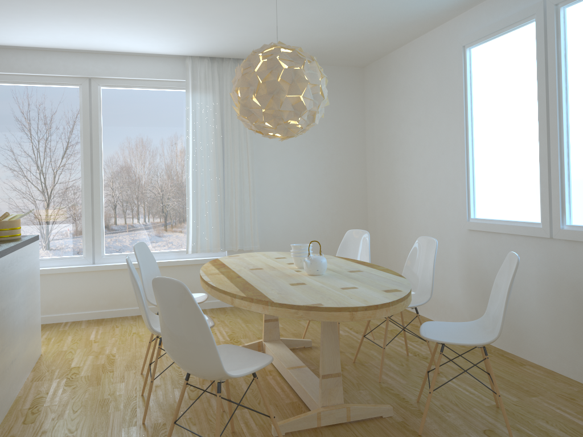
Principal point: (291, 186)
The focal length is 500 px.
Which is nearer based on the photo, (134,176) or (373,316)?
(373,316)

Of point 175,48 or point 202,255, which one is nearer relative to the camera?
point 175,48

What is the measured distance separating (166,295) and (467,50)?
3.22 m

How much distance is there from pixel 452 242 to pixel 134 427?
9.66ft

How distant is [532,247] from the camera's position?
3.53m

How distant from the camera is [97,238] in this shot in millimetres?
5169

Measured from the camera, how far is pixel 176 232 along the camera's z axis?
17.8 ft

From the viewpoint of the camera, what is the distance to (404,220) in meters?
5.20

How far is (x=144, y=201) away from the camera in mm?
5346

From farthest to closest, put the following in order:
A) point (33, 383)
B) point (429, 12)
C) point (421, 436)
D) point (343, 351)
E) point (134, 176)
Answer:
point (134, 176) → point (429, 12) → point (343, 351) → point (33, 383) → point (421, 436)

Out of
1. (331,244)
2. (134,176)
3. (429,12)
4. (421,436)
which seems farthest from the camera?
(331,244)

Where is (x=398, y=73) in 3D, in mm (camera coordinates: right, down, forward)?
(1118, -1184, 5249)

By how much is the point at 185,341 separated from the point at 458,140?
3.06 meters

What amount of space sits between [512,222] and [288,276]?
5.76 feet

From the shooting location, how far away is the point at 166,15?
13.5ft

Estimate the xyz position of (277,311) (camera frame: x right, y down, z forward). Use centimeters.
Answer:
(-7, 59, 238)

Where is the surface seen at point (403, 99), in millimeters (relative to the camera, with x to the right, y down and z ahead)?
(1148, -892, 5171)

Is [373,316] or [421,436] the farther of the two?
[421,436]

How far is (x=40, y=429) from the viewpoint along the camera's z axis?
2.71 meters

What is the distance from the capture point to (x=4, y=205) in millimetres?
4951

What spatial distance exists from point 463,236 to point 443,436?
2.05 m

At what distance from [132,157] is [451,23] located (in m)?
3.39

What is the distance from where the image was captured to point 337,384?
271 cm
